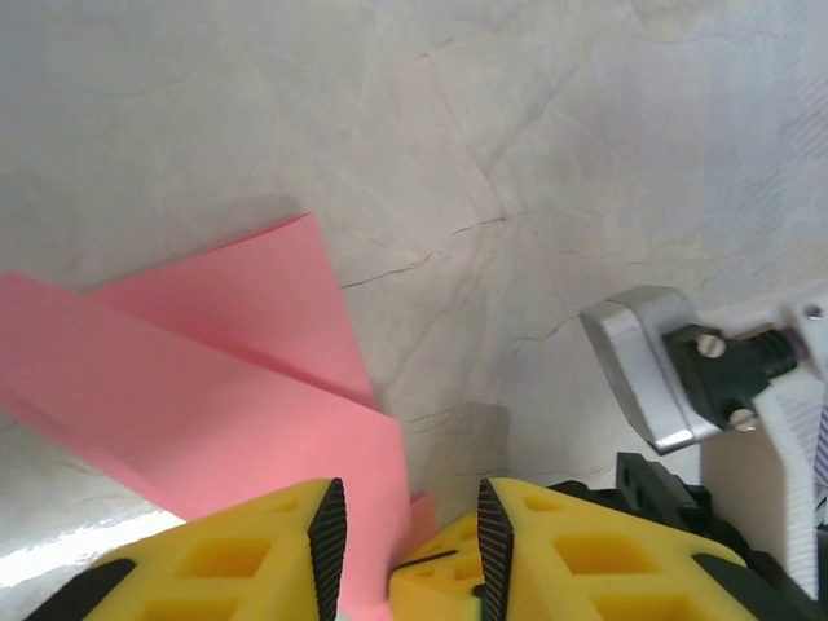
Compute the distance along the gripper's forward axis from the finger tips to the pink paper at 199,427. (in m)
Ignoring sideways offset, the pink paper at 199,427 is ahead of the fingertips along the gripper's axis by 0.027 metres.
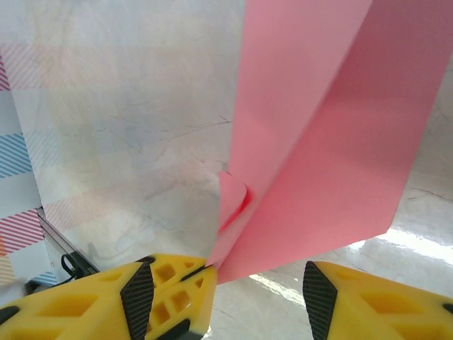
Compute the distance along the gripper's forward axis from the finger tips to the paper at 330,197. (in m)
Ignoring sideways offset, the paper at 330,197 is ahead of the fingertips along the gripper's axis by 0.053 metres.
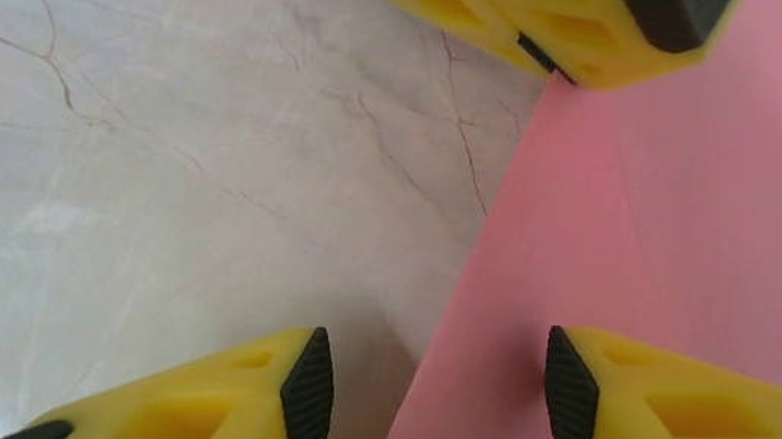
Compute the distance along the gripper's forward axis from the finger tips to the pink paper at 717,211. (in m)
Ignoring sideways offset, the pink paper at 717,211 is ahead of the fingertips along the gripper's axis by 0.038 metres.
